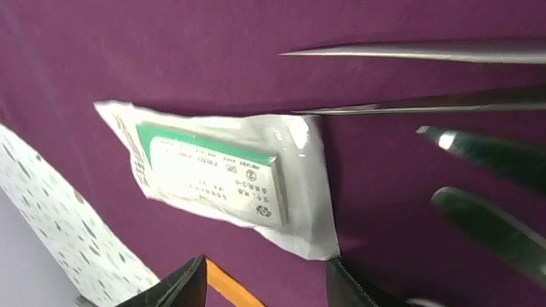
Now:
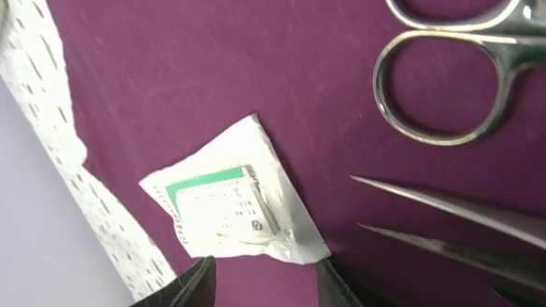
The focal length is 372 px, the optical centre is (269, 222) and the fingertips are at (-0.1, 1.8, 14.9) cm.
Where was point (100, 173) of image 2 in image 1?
[10, 120]
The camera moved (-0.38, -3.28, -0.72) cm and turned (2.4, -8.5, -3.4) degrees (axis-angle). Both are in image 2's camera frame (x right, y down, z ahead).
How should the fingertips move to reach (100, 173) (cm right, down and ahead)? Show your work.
Same point in image 1: (10, 120)
Lens distortion: small
With the camera's turn undone = (10, 120) rotated by (-2.4, 8.5, 3.4) degrees = (92, 132)
Parallax in y = 132 - 173 = -41 px
Pixels from centre = 132 - 222 = -90 px
Depth = (focal length × move down - pixels from centre × move ahead) / parallax = (372 × (-3.28) - (-90) × (-0.72)) / (-41) = (-1220.16 - 64.8) / (-41) = -1284.96 / (-41) = 31.3 cm
Right of the camera = (x - centre x) × depth / focal length = (100 - 269) × 31.3 / 372 = -14.2 cm
Down from the camera = (y - centre y) × depth / focal length = (173 - 222) × 31.3 / 372 = -4.1 cm
Offset = (right, down, depth) - fingertips = (-14.2, -4.1, 31.3) - (-0.1, 1.8, 14.9) = (-14.1, -5.9, 16.4) cm
If I closed now, would that point be between the fingertips? no
